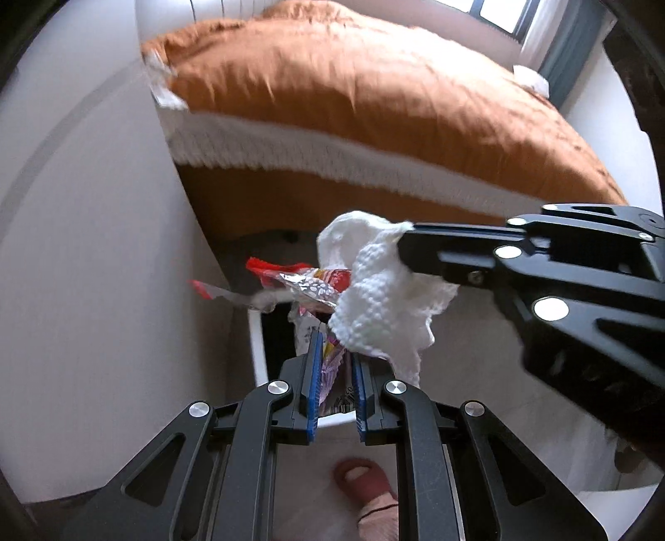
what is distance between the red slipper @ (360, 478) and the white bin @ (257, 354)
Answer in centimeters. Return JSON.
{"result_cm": 43.6}
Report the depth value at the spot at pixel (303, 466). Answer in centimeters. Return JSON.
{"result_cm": 50.5}
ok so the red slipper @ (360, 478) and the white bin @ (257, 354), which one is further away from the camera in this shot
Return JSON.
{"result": "red slipper"}
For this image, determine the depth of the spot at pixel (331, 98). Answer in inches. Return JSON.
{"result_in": 12.2}
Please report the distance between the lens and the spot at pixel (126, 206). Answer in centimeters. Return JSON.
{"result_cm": 15.6}
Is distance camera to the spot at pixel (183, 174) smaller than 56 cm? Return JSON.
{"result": true}
